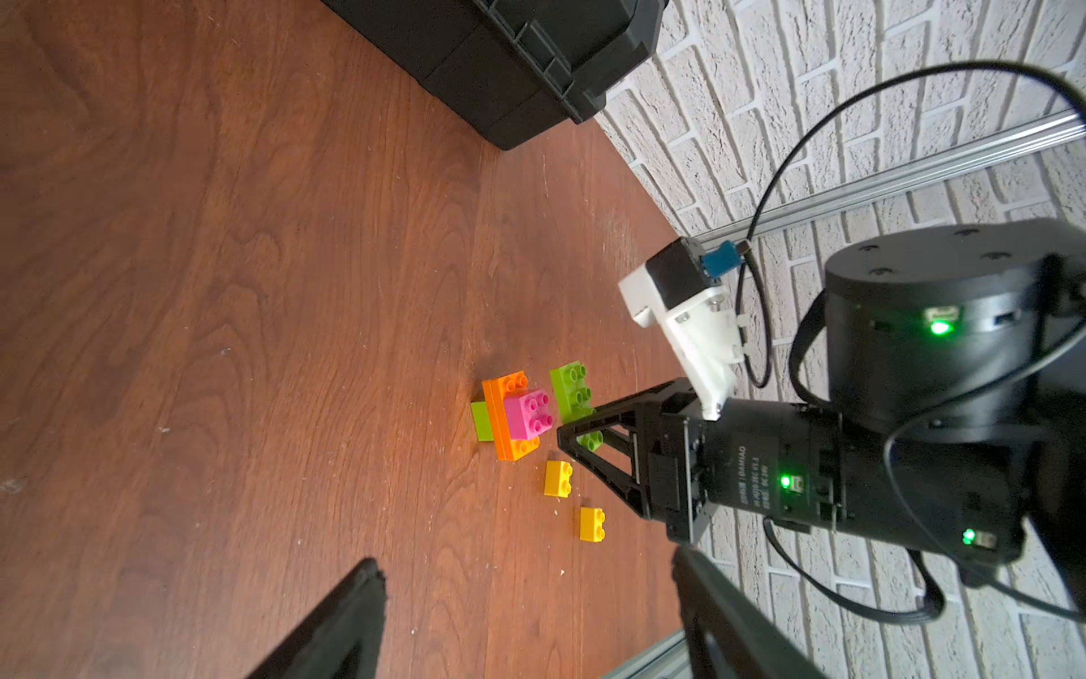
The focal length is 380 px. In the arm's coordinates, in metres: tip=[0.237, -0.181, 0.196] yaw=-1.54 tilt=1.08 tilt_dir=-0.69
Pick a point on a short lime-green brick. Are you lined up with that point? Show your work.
Short lime-green brick: pixel (482, 419)
Where the gripper would land if lowered vertically: (270, 506)
Gap right in the picture ≈ 0.143 m
Gap up in the picture ≈ 0.054 m
Picture right, in the arm's axes = (cos(yaw), sin(yaw)) = (cos(-1.54), sin(-1.54)) = (0.031, -1.000)
Picture up, in the arm's axes = (-sin(yaw), cos(yaw)) = (1.000, 0.031)
Move = gap right * picture right + gap up * picture up = 0.143 * (0.031, -1.000) + 0.054 * (1.000, 0.031) = (0.058, -0.141) m
Target = tip + move = (0.237, -0.181) + (0.058, -0.141) = (0.295, -0.322) m
Length of the move = sqrt(0.058^2 + (-0.141)^2) = 0.152 m
Lined up (within 0.02 m)? 0.152 >= 0.02, so no
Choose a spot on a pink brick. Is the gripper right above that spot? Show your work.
Pink brick: pixel (529, 414)
Where the gripper would land if lowered vertically: (270, 506)
Gap right in the picture ≈ 0.153 m
Gap up in the picture ≈ 0.055 m
Picture right, in the arm's axes = (cos(yaw), sin(yaw)) = (cos(-1.54), sin(-1.54)) = (0.031, -1.000)
Picture up, in the arm's axes = (-sin(yaw), cos(yaw)) = (1.000, 0.031)
Move = gap right * picture right + gap up * picture up = 0.153 * (0.031, -1.000) + 0.055 * (1.000, 0.031) = (0.060, -0.151) m
Target = tip + move = (0.237, -0.181) + (0.060, -0.151) = (0.297, -0.332) m
Length of the move = sqrt(0.060^2 + (-0.151)^2) = 0.162 m
Lined up (within 0.02 m)? 0.162 >= 0.02, so no
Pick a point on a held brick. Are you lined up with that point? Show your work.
Held brick: pixel (573, 393)
Where the gripper would land if lowered vertically: (270, 506)
Gap right in the picture ≈ 0.170 m
Gap up in the picture ≈ 0.070 m
Picture right, in the arm's axes = (cos(yaw), sin(yaw)) = (cos(-1.54), sin(-1.54)) = (0.031, -1.000)
Picture up, in the arm's axes = (-sin(yaw), cos(yaw)) = (1.000, 0.031)
Move = gap right * picture right + gap up * picture up = 0.170 * (0.031, -1.000) + 0.070 * (1.000, 0.031) = (0.075, -0.168) m
Target = tip + move = (0.237, -0.181) + (0.075, -0.168) = (0.312, -0.349) m
Length of the move = sqrt(0.075^2 + (-0.168)^2) = 0.184 m
Lined up (within 0.02 m)? 0.184 >= 0.02, so no
